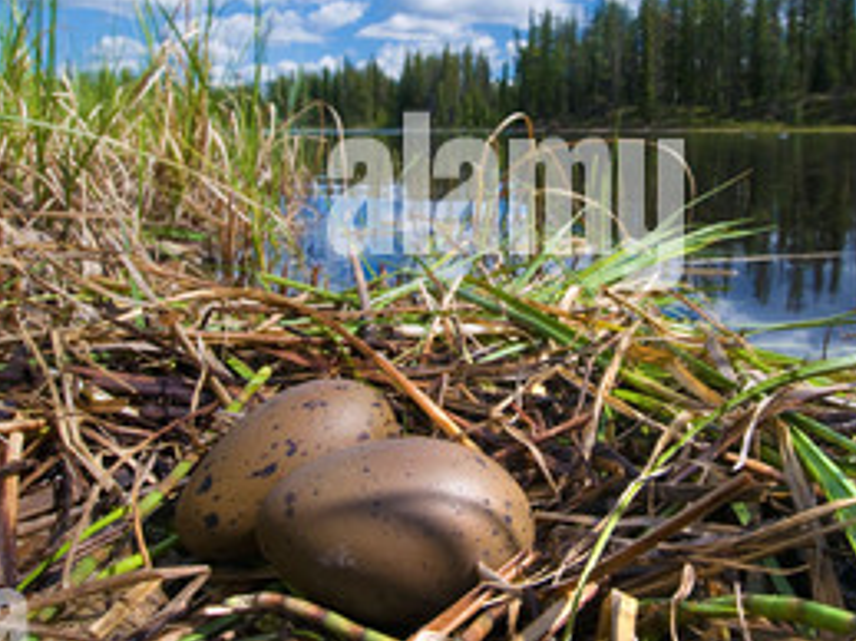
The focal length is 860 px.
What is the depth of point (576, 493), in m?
0.296
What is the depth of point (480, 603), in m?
0.257
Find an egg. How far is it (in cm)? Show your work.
Pixel: (394, 527)
Edges: (262, 543), (530, 510)
Apparent span = √((530 − 262)² + (543 − 510)²) = 270 px
Actual span ≈ 8.3 cm
Depth = focal length × actual span ÷ apparent span = 860 × 8.3 ÷ 270 = 26.4 cm
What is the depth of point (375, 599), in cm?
26.1
